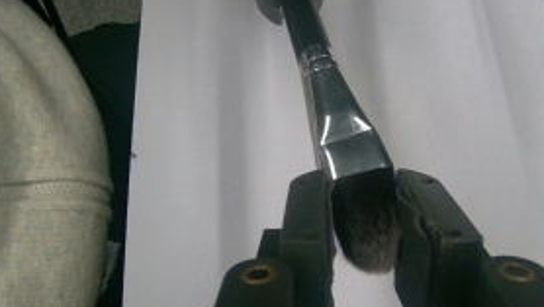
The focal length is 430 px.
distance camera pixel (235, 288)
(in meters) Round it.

Estimated at 0.07 meters.

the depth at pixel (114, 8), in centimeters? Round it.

114 centimeters, roughly.

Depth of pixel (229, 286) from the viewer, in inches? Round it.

Looks like 3 inches.

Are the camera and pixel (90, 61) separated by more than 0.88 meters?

No.

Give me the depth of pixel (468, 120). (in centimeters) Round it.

Its depth is about 22 centimeters.

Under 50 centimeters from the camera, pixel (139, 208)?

Yes.

